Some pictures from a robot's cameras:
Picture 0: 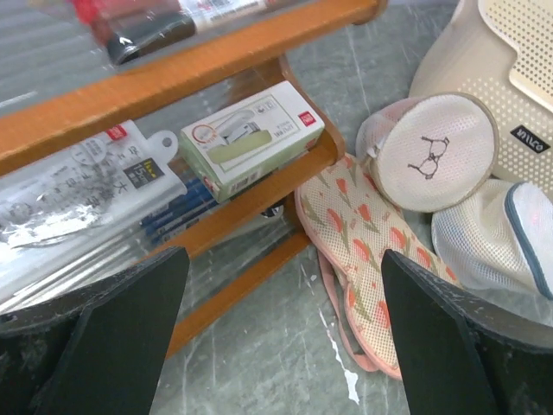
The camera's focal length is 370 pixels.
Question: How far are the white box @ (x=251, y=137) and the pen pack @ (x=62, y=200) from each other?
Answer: 14.2 centimetres

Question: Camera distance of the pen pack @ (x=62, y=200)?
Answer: 27.0 centimetres

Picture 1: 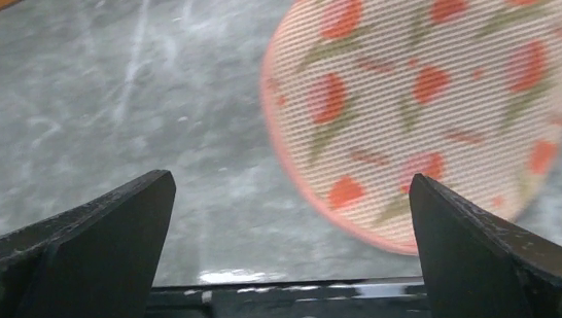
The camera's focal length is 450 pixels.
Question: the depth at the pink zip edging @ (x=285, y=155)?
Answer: 26.2 centimetres

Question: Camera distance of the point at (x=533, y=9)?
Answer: 23.2 centimetres

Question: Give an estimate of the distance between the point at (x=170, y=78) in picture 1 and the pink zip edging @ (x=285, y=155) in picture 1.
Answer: 10.8 centimetres

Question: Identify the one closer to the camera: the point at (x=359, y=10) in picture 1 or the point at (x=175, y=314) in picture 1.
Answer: the point at (x=359, y=10) in picture 1

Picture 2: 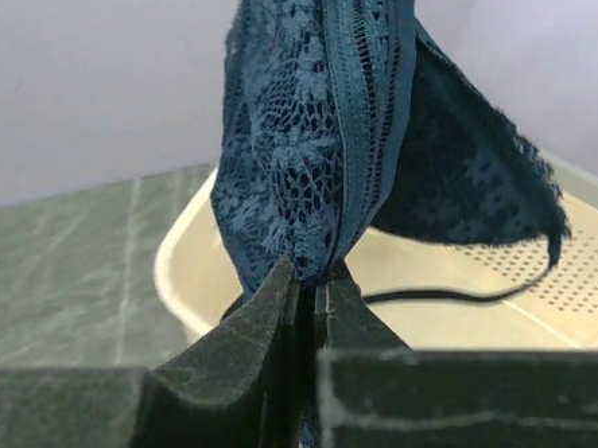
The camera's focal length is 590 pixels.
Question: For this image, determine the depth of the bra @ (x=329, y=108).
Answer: 13.2 centimetres

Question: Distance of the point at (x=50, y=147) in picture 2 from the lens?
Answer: 60.1 centimetres

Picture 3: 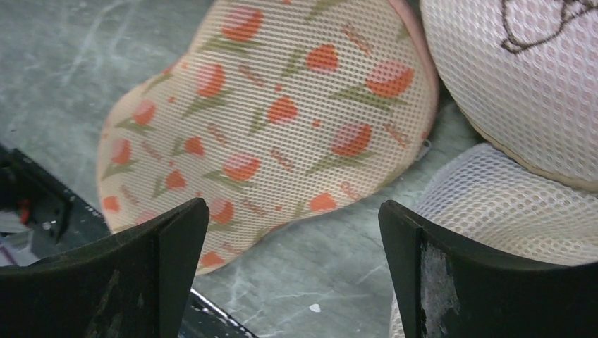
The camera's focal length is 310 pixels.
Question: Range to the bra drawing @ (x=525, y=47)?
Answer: 12.9 centimetres

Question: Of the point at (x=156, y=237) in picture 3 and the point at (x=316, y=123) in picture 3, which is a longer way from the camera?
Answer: the point at (x=316, y=123) in picture 3

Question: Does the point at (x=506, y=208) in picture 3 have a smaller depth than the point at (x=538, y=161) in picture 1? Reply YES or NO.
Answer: YES

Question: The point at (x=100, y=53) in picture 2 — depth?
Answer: 53.2 centimetres

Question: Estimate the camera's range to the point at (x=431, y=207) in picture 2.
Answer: 18.1 centimetres

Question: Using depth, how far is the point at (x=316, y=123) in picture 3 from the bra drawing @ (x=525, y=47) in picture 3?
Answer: 12.0 centimetres

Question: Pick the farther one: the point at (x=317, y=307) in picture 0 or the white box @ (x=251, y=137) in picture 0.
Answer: the point at (x=317, y=307) in picture 0

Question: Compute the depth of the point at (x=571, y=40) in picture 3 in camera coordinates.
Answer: 11.5 centimetres

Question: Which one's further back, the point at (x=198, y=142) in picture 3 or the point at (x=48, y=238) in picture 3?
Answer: the point at (x=48, y=238) in picture 3

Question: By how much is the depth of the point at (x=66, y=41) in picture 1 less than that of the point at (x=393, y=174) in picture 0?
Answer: 14.4 centimetres

